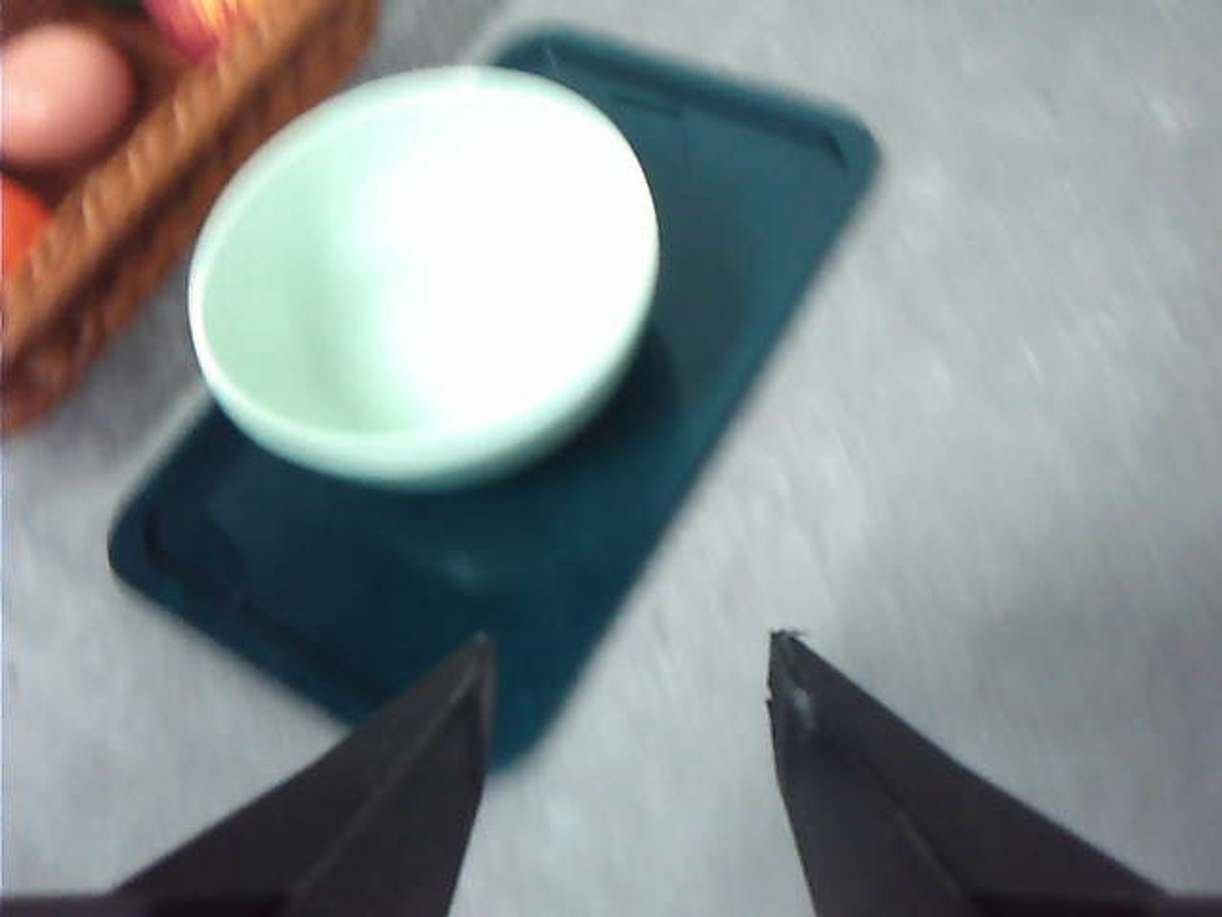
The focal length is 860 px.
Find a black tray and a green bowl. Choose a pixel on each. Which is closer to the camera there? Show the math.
Black tray: pixel (340, 587), depth: about 26.9 cm
Green bowl: pixel (426, 268), depth: about 29.7 cm
Compare the depths: 26.9 < 29.7
Answer: black tray
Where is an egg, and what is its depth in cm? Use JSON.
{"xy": [69, 86], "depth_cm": 32.1}
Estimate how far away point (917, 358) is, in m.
0.280
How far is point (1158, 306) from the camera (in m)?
0.277
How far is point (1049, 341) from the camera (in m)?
0.277
